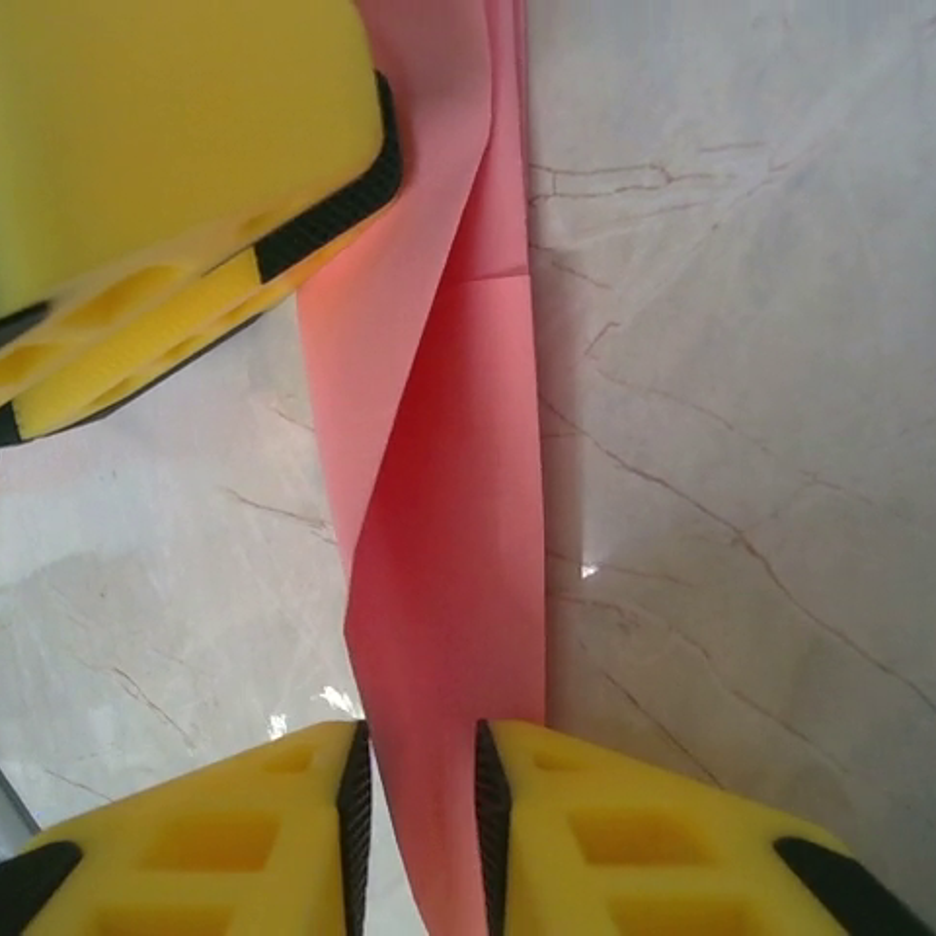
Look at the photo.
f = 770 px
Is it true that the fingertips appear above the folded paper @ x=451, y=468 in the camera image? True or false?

false

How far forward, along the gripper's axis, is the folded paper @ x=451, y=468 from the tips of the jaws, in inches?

~0.7 in

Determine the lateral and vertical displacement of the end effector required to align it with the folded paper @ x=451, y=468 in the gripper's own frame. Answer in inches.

right by 0.1 in, up by 1.2 in

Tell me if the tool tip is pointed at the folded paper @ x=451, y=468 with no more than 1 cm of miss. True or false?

false

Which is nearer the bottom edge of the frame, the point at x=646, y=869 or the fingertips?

the point at x=646, y=869

